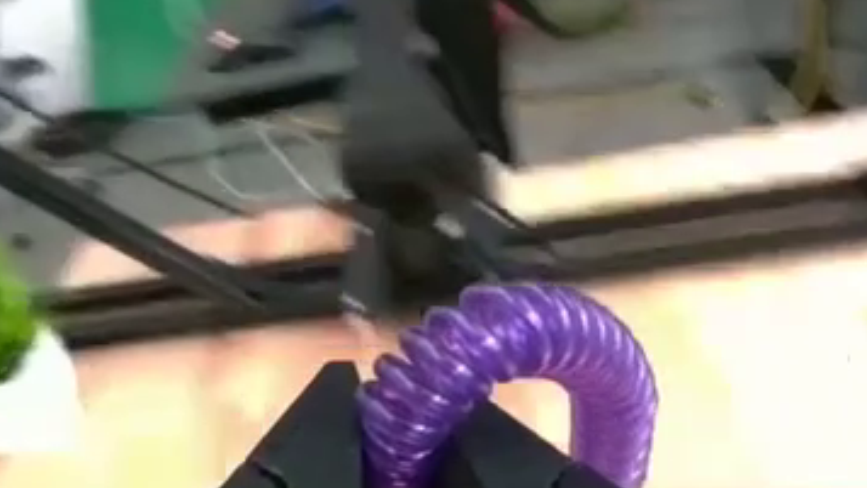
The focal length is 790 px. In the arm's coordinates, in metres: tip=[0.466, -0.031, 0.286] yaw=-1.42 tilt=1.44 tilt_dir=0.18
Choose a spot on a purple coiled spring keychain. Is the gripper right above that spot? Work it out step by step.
Purple coiled spring keychain: at (528, 331)
Spot straight below the gripper: below the picture
Offset right in the picture ~ 0.017 m
Offset up in the picture ~ -0.018 m (measured in the arm's xy plane; from this camera angle, the point appears above the landing spot)
Picture right, in the arm's axes = (cos(yaw), sin(yaw)) = (cos(-1.42), sin(-1.42)) = (0.150, -0.989)
Picture up, in the arm's axes = (-sin(yaw), cos(yaw)) = (0.989, 0.150)
Move = offset right * picture right + offset up * picture up = 0.017 * (0.150, -0.989) + (-0.018) * (0.989, 0.150) = (-0.015, -0.020) m
Target = tip + move = (0.466, -0.031) + (-0.015, -0.020) = (0.451, -0.051) m
Distance to move = sqrt((-0.015)**2 + (-0.020)**2) = 0.025 m
Lined up (within 0.02 m)? 0.025 >= 0.02, so no
